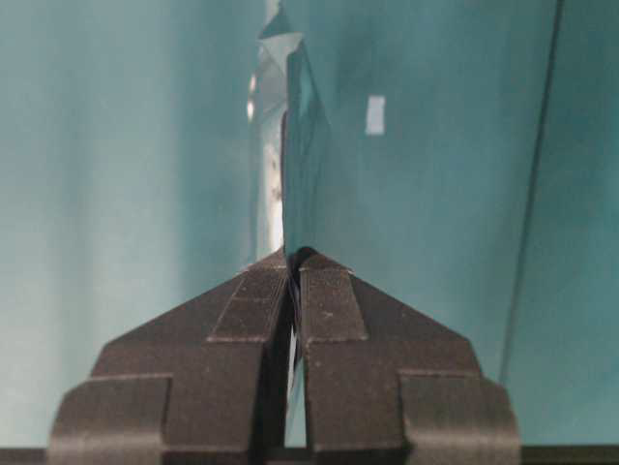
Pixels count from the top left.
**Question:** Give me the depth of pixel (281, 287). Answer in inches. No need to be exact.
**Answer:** 5

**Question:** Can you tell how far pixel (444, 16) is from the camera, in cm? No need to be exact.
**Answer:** 31

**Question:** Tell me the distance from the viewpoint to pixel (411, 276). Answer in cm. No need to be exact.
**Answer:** 35

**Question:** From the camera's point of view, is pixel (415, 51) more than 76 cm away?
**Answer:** No.

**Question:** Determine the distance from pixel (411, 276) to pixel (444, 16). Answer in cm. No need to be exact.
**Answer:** 14

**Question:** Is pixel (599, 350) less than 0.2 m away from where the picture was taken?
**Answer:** No.

